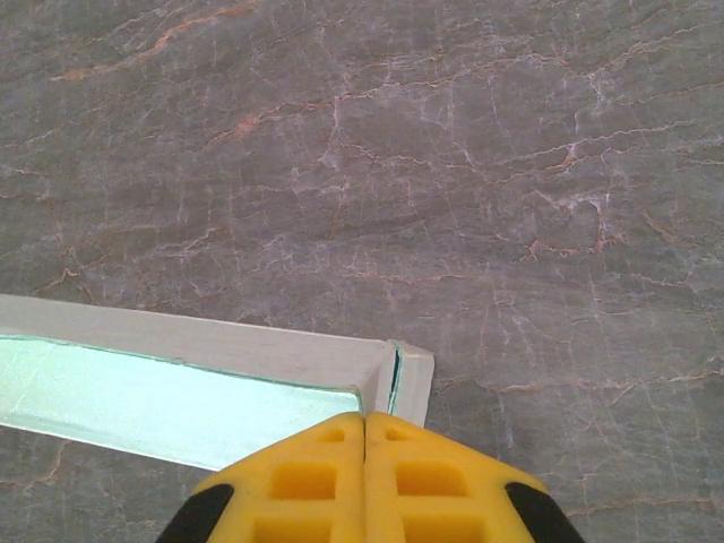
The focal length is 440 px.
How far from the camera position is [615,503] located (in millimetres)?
185

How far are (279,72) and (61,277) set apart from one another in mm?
197

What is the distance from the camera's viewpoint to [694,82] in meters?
0.23

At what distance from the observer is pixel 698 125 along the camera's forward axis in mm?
219

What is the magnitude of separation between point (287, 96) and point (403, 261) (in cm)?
13.7

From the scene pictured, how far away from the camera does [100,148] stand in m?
0.31

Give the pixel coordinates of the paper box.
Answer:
(226, 350)

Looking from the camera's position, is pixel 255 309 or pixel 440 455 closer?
pixel 440 455

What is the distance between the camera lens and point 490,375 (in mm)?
211

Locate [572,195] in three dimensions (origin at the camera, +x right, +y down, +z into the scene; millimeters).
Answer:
(105, -37, 224)

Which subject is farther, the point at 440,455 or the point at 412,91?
the point at 412,91

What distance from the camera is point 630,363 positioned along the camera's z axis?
0.650 ft

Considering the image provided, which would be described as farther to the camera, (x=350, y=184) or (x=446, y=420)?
(x=350, y=184)

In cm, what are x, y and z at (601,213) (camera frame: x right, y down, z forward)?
(11.7, -2.7, 21.9)

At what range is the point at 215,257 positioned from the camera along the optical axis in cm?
26.4

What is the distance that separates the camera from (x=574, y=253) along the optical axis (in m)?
0.22

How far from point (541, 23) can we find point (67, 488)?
380 mm

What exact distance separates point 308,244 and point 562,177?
0.14 m
